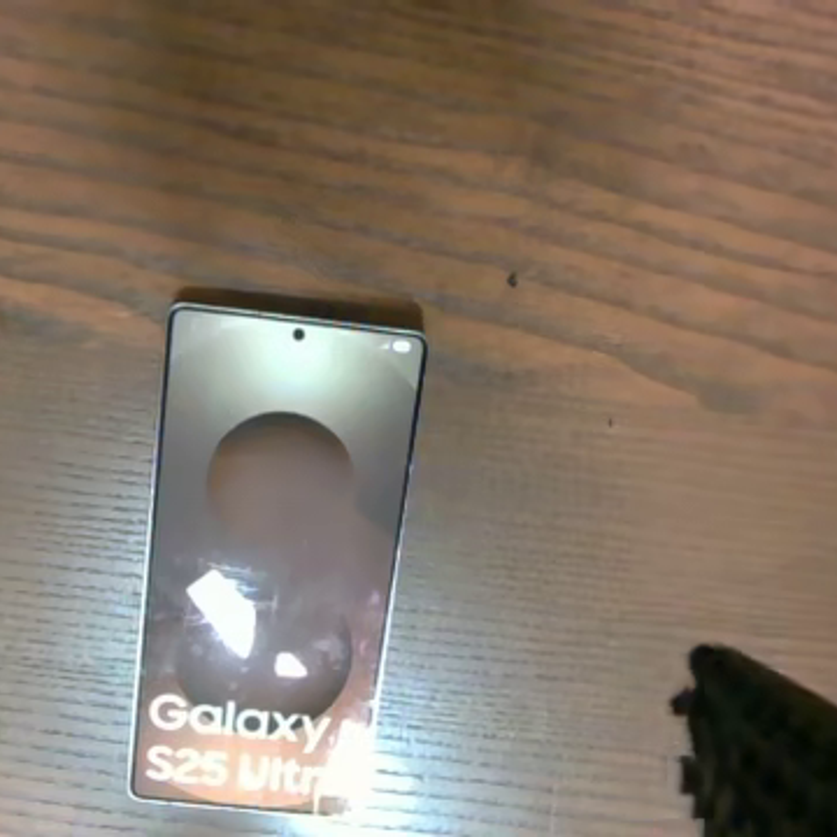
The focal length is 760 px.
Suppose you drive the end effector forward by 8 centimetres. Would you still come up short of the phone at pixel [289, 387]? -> yes
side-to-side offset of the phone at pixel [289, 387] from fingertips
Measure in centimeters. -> 1.4 to the left
